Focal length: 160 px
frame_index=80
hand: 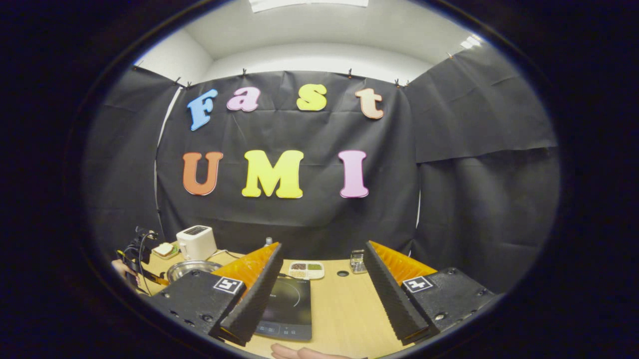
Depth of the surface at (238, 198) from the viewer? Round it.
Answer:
87 centimetres.
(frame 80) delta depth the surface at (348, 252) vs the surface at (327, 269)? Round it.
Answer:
23 centimetres.
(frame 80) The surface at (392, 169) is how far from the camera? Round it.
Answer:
95 centimetres.
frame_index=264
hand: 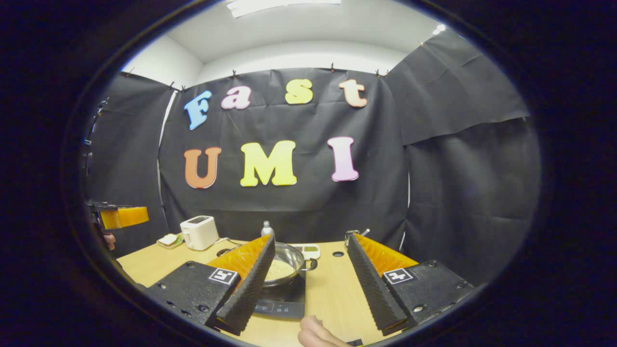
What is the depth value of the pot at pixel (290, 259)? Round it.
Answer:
48 centimetres.
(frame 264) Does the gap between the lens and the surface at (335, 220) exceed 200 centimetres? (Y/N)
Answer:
N.
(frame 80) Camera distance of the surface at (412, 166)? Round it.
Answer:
94 centimetres.
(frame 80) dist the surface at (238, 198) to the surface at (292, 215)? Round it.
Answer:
35 centimetres.
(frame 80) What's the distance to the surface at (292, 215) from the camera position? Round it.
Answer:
90 centimetres.
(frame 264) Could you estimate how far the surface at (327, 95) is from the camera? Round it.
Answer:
102 centimetres.
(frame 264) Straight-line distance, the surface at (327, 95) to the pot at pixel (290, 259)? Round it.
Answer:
118 centimetres.
